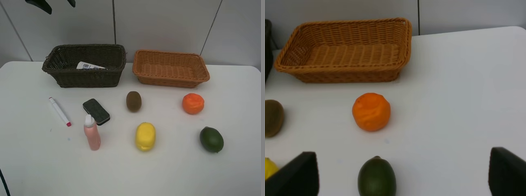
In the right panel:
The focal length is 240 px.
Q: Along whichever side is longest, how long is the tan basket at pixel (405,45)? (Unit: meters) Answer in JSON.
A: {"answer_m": 0.29}
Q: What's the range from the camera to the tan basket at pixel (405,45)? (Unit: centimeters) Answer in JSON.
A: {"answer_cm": 53}
